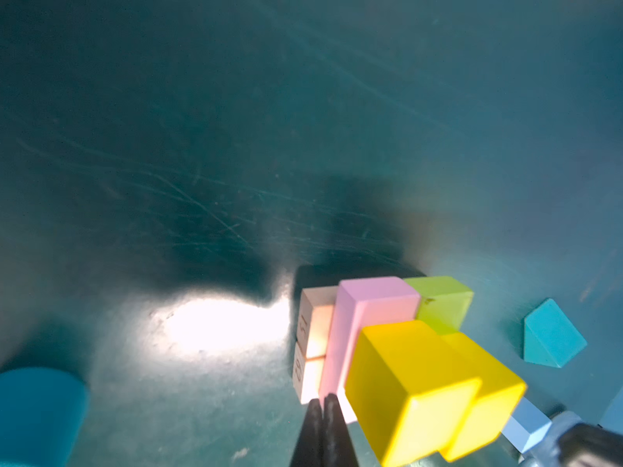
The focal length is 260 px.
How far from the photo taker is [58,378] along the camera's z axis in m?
0.087

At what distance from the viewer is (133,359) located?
0.097 meters

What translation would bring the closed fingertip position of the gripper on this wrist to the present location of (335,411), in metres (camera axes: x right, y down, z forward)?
(0.005, -0.006, -0.010)

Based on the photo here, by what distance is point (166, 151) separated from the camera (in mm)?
81

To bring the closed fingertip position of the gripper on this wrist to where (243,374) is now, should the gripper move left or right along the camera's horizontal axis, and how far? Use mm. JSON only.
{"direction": "left", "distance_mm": 34}

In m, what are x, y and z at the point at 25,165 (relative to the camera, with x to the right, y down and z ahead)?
(-0.072, -0.016, 0.072)

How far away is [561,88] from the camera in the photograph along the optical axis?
0.126m

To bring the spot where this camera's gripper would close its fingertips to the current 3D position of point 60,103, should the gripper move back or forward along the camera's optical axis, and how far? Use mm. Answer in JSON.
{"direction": "back", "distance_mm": 18}

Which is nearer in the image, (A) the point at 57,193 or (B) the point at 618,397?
(A) the point at 57,193

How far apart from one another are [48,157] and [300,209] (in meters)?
0.070

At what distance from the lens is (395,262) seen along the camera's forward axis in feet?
0.415

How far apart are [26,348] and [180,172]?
2.81 inches

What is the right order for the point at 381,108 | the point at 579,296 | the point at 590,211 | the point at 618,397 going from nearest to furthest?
1. the point at 381,108
2. the point at 590,211
3. the point at 579,296
4. the point at 618,397

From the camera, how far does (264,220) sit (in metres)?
0.097

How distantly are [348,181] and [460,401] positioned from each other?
0.259 feet

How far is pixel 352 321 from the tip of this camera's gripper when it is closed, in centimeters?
3.3

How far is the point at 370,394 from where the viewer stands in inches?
3.21

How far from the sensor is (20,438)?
0.070 metres

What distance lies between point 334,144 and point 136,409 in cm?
12.5

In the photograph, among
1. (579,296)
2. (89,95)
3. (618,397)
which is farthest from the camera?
(618,397)

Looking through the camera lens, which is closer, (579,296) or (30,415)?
(30,415)

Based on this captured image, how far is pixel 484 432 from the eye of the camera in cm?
8.7

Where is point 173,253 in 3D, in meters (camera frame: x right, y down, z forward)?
(-0.046, 0.007, 0.090)

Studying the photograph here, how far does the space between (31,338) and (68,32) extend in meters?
0.082

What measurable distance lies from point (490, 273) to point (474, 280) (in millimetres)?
13

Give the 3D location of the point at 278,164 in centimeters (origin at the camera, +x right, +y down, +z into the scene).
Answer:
(-1.1, -2.1, 9.3)

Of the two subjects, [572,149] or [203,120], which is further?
[572,149]
